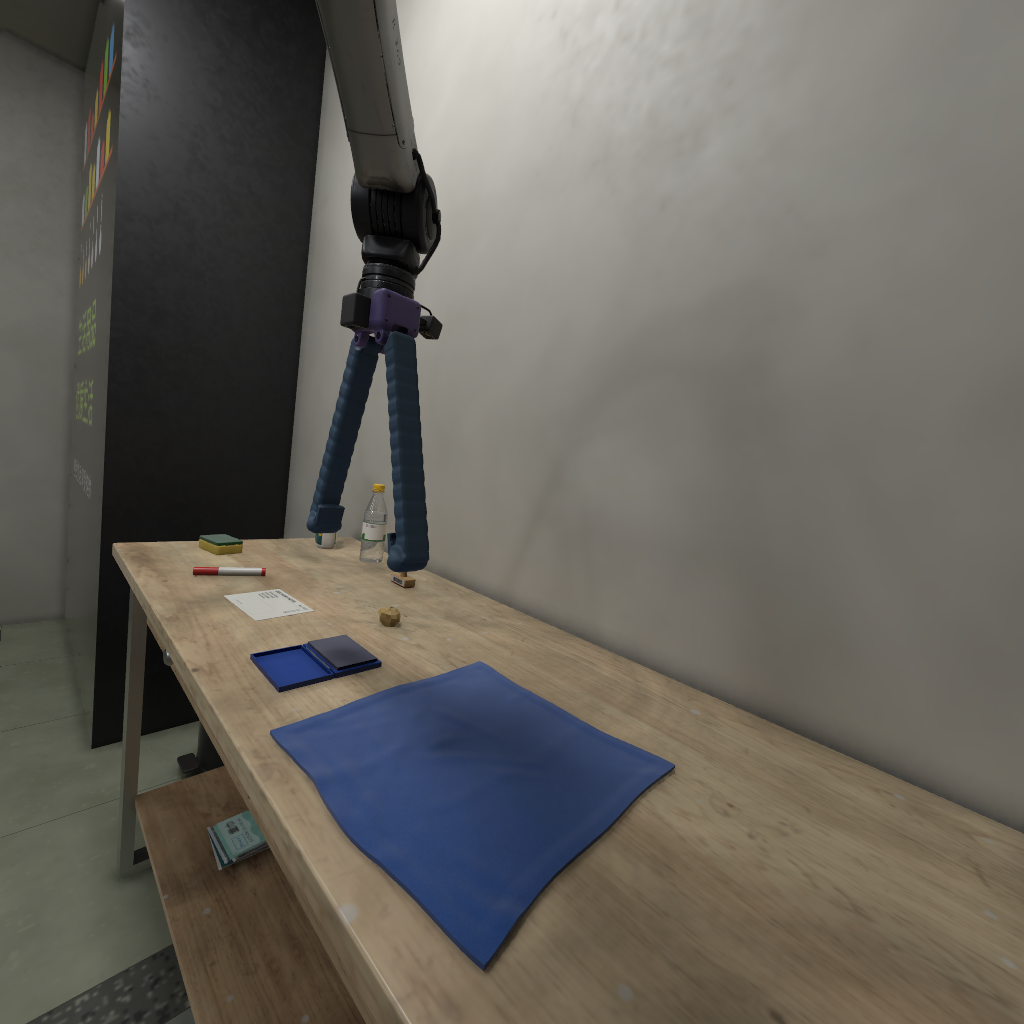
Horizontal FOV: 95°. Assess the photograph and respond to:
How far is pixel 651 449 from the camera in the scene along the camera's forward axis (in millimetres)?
840

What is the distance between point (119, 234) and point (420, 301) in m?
1.02

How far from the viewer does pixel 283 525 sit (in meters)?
1.98

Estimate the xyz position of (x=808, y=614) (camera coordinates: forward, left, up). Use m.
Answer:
(0.669, -0.428, -0.148)

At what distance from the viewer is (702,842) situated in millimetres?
440

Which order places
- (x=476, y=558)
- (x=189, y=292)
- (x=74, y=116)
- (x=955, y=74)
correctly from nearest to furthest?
(x=955, y=74)
(x=476, y=558)
(x=189, y=292)
(x=74, y=116)

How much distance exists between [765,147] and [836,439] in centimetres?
47.2

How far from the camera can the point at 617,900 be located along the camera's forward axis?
14.46 inches

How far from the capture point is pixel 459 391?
1.21 metres

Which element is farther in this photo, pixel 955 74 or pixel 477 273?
pixel 477 273

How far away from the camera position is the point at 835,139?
0.66 meters

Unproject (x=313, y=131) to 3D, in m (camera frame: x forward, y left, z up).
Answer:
(1.799, 0.770, 1.476)

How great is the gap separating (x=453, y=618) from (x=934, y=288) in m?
0.89

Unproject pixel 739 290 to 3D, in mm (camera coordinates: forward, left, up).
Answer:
(741, -364, 354)

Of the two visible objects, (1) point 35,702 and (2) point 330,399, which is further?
(1) point 35,702

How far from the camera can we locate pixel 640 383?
0.86 meters

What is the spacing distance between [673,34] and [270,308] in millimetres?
1566

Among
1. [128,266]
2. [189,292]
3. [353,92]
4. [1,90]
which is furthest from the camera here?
[1,90]

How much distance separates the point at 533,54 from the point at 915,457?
3.833ft

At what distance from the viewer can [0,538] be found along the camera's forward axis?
7.722ft

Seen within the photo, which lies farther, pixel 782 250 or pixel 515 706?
pixel 782 250

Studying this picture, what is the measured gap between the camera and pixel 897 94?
61.1 cm

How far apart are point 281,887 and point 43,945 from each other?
0.56 meters
